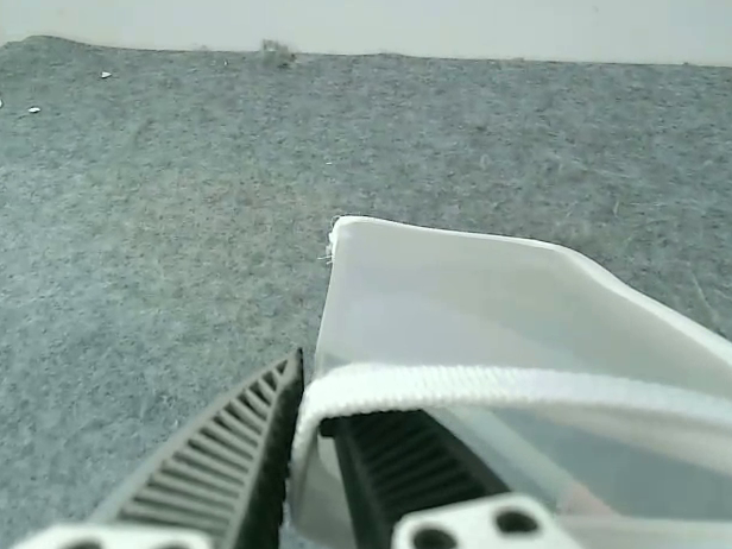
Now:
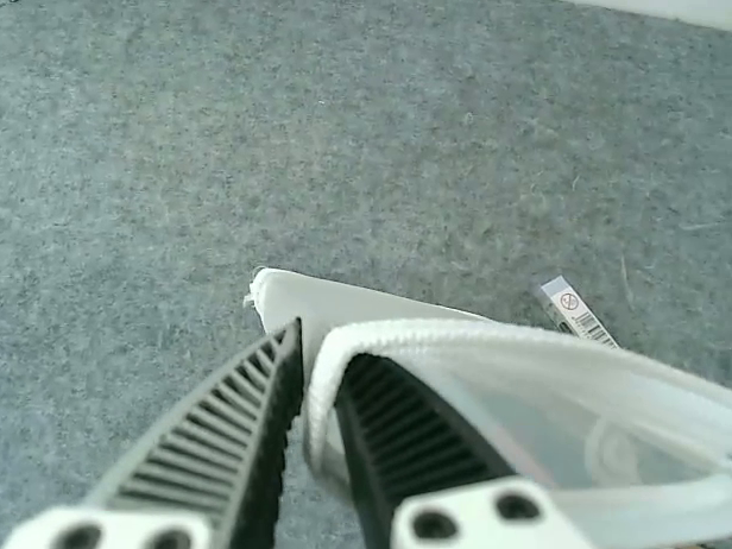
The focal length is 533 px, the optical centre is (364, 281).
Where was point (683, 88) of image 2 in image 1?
[711, 117]
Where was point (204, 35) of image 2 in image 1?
[212, 121]
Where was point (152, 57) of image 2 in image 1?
[160, 143]
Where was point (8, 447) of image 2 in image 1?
out of view
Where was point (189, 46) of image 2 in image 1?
[196, 132]
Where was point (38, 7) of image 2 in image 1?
[55, 115]
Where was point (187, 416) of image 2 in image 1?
on the gripper
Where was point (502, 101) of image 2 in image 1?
[518, 144]
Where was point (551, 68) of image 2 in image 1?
[565, 113]
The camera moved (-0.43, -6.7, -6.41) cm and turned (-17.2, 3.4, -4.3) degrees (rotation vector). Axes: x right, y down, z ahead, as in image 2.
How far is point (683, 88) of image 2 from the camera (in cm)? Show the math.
In image 1: (711, 117)
Lens distortion: small
Corrected for the turn = (711, 117) rotated by (17.2, -3.4, 4.3) degrees = (731, -41)
Disparity in y = -41 - 88 = -129 px
Pixels from centre = -41 - 281 = -322 px
Depth = (focal length * move down - pixels from centre * move ahead) / disparity = (533 * (-6.7) - (-322) * (-6.41)) / (-129) = (-3571.1 - 2064.02) / (-129) = -5635.12 / (-129) = 43.7 cm
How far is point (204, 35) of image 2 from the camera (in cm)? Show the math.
In image 1: (212, 121)
Lens distortion: small
Corrected for the turn = (212, 121) rotated by (17.2, -3.4, 4.3) degrees = (171, -98)
Disparity in y = -98 - 35 = -133 px
Pixels from centre = -98 - 281 = -379 px
Depth = (focal length * move down - pixels from centre * move ahead) / disparity = (533 * (-6.7) - (-379) * (-6.41)) / (-133) = (-3571.1 - 2429.39) / (-133) = -6000.49 / (-133) = 45.1 cm
